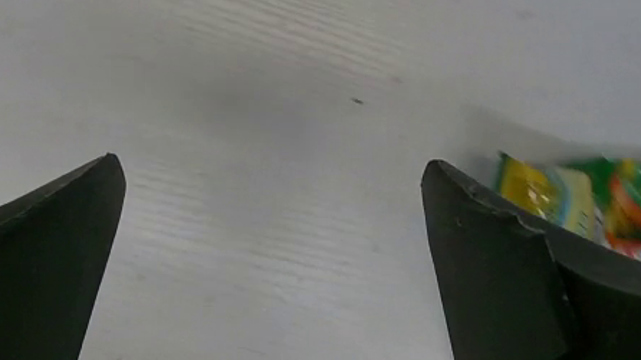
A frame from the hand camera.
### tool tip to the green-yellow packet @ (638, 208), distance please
21.6 centimeters

